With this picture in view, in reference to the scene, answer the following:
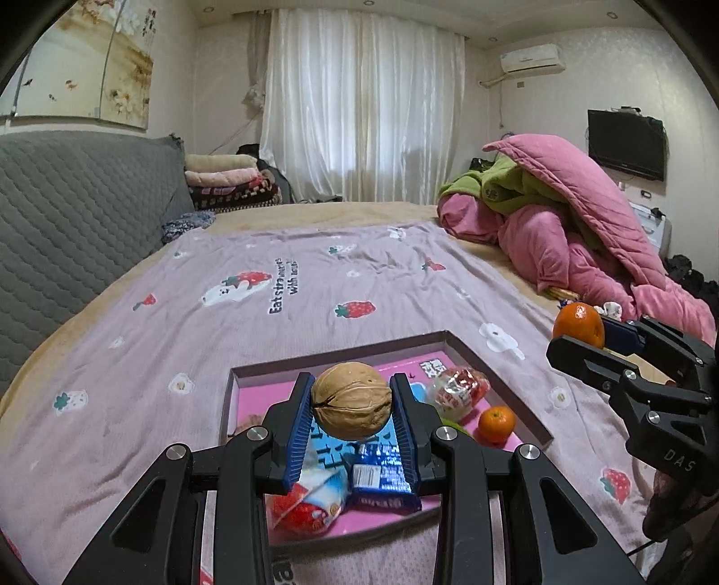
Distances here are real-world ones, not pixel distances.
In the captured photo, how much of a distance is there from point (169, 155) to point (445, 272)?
5.306ft

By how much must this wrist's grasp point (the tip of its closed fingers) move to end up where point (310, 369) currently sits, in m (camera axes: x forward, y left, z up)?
(0.216, 0.056, -0.042)

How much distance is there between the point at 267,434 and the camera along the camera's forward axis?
0.077 metres

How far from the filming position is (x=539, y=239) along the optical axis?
0.566m

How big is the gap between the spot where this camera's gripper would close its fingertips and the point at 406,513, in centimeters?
15.1

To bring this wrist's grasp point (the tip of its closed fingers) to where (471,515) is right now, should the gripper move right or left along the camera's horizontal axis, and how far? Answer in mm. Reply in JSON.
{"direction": "right", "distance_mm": 27}

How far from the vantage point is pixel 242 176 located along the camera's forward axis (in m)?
1.585

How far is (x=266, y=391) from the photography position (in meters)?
0.322

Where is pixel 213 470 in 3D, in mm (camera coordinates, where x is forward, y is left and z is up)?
(64, 42, -47)

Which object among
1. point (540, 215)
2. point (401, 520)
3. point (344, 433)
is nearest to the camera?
point (344, 433)

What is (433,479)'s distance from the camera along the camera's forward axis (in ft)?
0.214

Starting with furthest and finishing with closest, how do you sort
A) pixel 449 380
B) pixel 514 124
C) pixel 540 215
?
pixel 514 124 → pixel 540 215 → pixel 449 380

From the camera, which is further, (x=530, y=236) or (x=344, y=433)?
(x=530, y=236)

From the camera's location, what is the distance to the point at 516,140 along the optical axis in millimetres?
591

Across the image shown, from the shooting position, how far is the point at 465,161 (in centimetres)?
270.1

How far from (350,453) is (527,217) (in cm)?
72.6

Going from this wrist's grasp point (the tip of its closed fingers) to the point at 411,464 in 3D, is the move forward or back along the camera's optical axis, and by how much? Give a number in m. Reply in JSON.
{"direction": "back", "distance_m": 0.058}

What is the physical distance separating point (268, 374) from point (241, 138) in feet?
8.786

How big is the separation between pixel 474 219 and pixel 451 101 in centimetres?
251.7

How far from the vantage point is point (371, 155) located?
2.475m

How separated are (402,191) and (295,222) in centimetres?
203.0

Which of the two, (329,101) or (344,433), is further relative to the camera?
(329,101)

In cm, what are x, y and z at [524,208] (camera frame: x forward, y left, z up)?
(68.3, -51.0, 30.2)

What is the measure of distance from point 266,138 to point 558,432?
110.60 inches

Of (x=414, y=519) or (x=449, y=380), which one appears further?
(x=449, y=380)

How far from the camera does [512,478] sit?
0.061 metres

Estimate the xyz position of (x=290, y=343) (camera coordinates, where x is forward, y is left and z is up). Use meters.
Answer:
(0.415, 0.099, -0.052)
